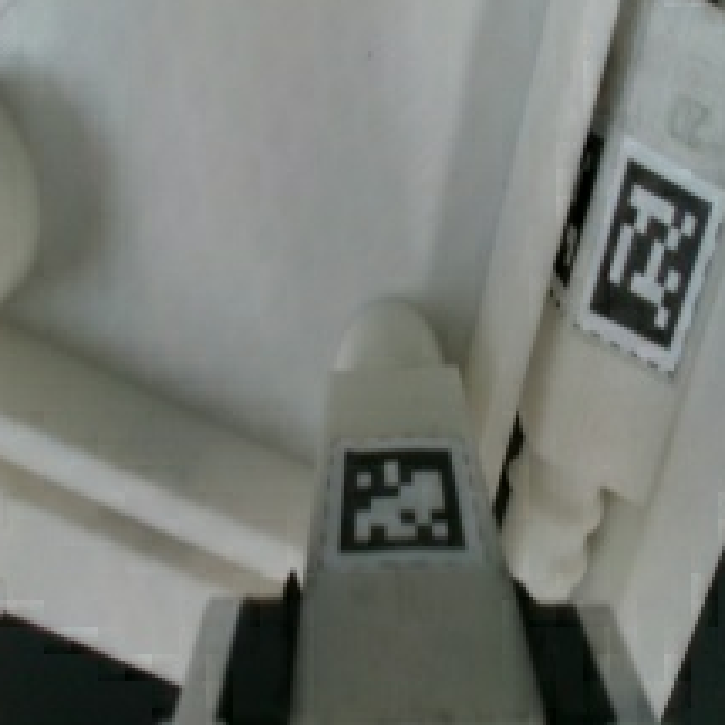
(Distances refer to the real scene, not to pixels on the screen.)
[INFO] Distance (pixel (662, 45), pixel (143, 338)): 0.128m
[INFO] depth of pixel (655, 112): 0.107m
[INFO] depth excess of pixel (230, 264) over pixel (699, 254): 0.026m
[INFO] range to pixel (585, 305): 0.116m
